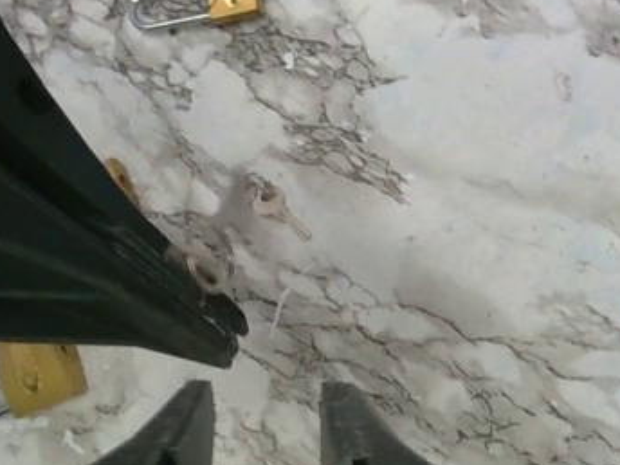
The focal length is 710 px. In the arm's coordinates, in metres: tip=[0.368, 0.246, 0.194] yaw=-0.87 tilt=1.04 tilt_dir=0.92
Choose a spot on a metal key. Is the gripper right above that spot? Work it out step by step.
Metal key: pixel (271, 199)
Spot straight below the gripper: (410, 391)
Offset right in the image ≈ -0.064 m
Offset up in the image ≈ 0.092 m
Image right, in the arm's axes = (cos(yaw), sin(yaw)) = (cos(-0.87), sin(-0.87)) = (0.645, -0.764)
Image up, in the arm's axes = (-sin(yaw), cos(yaw)) = (0.764, 0.645)
Move = offset right × image right + offset up × image up = -0.064 × (0.645, -0.764) + 0.092 × (0.764, 0.645) = (0.029, 0.108) m
New position = tip + move = (0.368, 0.246) + (0.029, 0.108) = (0.397, 0.354) m
Length of the move = √(0.029² + 0.108²) = 0.112 m
Lined up (within 0.02 m)? 0.112 ≥ 0.02, so no
